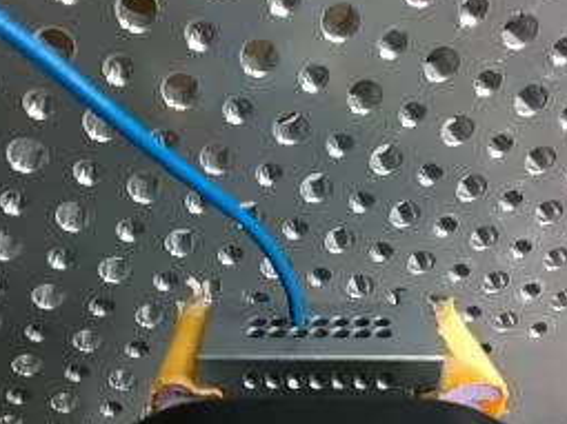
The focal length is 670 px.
The grey connector at (321, 340) has a depth from the camera of 11.2 cm.
Pixel (227, 236) has a depth from the camera of 18.7 cm.
Pixel (92, 376) has a depth from the camera of 21.0 cm.
Pixel (256, 183) has a depth from the camera of 17.8 cm.
Pixel (481, 265) has a depth from the camera of 20.8 cm.
Pixel (207, 349) has a depth from the camera of 11.2 cm.
The z-distance from the camera to pixel (463, 351) is 11.5 cm.
Pixel (216, 145) is at a depth of 17.2 cm.
